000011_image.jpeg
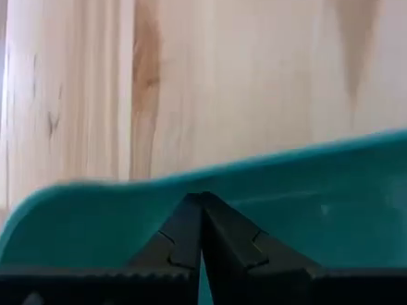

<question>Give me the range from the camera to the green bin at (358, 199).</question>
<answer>From the lens, the green bin at (358, 199) is about 12.8cm away.</answer>
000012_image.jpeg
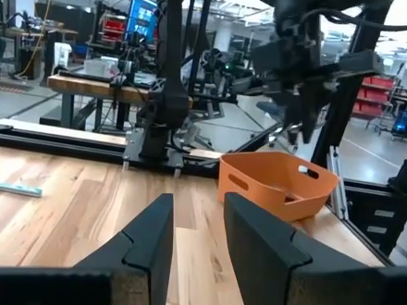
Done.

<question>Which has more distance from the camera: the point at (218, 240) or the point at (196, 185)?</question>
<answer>Of the point at (196, 185) and the point at (218, 240), the one sitting further away is the point at (196, 185).</answer>
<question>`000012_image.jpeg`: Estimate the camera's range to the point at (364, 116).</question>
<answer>The point at (364, 116) sits 565.0cm from the camera.</answer>
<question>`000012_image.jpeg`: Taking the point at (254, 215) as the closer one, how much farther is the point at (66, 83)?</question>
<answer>The depth gap between the point at (254, 215) and the farther point at (66, 83) is 143.1cm.</answer>
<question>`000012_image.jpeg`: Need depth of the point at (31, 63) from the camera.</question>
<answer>Seen from the camera, the point at (31, 63) lies at a depth of 492.4cm.</answer>
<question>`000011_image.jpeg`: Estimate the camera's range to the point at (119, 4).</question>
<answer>Measured from the camera, the point at (119, 4) is 15.8cm away.</answer>
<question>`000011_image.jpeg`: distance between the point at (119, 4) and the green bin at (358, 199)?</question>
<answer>Going straight from the point at (119, 4) to the green bin at (358, 199) covers 15.0cm.</answer>
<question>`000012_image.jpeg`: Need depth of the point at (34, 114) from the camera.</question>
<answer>From where the picture was taken, the point at (34, 114) is about 349.3cm away.</answer>
